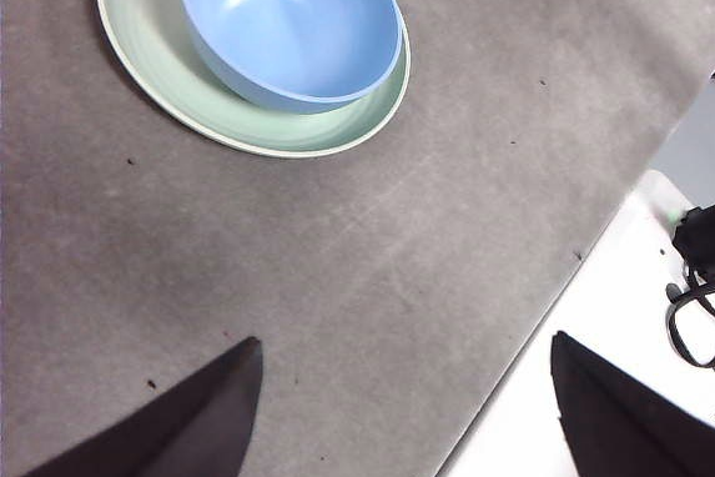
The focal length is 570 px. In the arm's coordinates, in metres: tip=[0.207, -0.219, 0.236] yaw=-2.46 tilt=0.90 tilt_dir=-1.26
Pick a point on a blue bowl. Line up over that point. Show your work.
Blue bowl: at (292, 10)
Going straight down, the gripper lands at: (243, 439)
Offset right in the image: about -0.004 m
Offset up in the image: about 0.282 m
Image right, in the arm's axes = (cos(yaw), sin(yaw)) = (cos(-2.46), sin(-2.46)) = (-0.777, -0.630)
Image up, in the arm's axes = (-sin(yaw), cos(yaw)) = (0.630, -0.777)
Move = offset right * image right + offset up * image up = -0.004 * (-0.777, -0.630) + 0.282 * (0.630, -0.777) = (0.181, -0.217) m
Target = tip + move = (0.207, -0.219) + (0.181, -0.217) = (0.388, -0.436) m
Length of the move = sqrt(0.181^2 + (-0.217)^2) = 0.283 m
Lined up before the move (within 0.02 m)? 0.283 >= 0.02, so no
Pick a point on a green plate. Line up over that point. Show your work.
Green plate: at (140, 4)
Going straight down, the gripper lands at: (243, 439)
Offset right in the image: about -0.096 m
Offset up in the image: about 0.243 m
Image right, in the arm's axes = (cos(yaw), sin(yaw)) = (cos(-2.46), sin(-2.46)) = (-0.777, -0.630)
Image up, in the arm's axes = (-sin(yaw), cos(yaw)) = (0.630, -0.777)
Move = offset right * image right + offset up * image up = -0.096 * (-0.777, -0.630) + 0.243 * (0.630, -0.777) = (0.228, -0.128) m
Target = tip + move = (0.207, -0.219) + (0.228, -0.128) = (0.435, -0.347) m
Length of the move = sqrt(0.228^2 + (-0.128)^2) = 0.261 m
Lined up before the move (within 0.02 m)? 0.261 >= 0.02, so no
